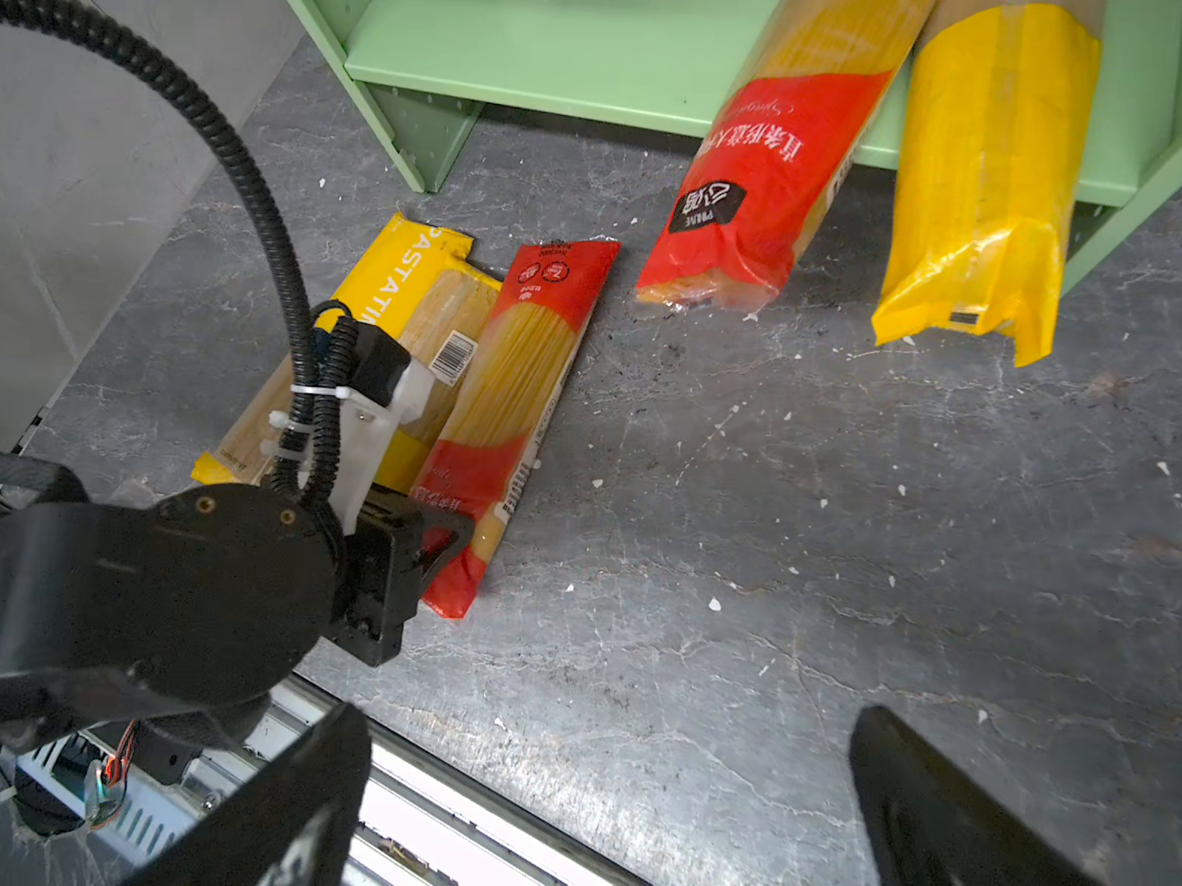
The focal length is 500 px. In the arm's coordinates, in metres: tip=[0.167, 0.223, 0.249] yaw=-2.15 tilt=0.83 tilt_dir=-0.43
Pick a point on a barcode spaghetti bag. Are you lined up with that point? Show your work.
Barcode spaghetti bag: pixel (769, 167)
Where the gripper would land if it went straight down: (680, 668)
Error right in the picture ≈ 0.054 m
Error up in the picture ≈ 0.199 m
Picture right, in the arm's axes = (cos(yaw), sin(yaw)) = (cos(-2.15), sin(-2.15)) = (-0.547, -0.837)
Picture up, in the arm's axes = (-sin(yaw), cos(yaw)) = (0.837, -0.547)
Move = error right × picture right + error up × picture up = 0.054 × (-0.547, -0.837) + 0.199 × (0.837, -0.547) = (0.137, -0.154) m
Goal = tip + move = (0.167, 0.223) + (0.137, -0.154) = (0.304, 0.069) m
Length of the move = √(0.137² + (-0.154)²) = 0.206 m
Lined up (within 0.02 m)? 0.206 ≥ 0.02, so no
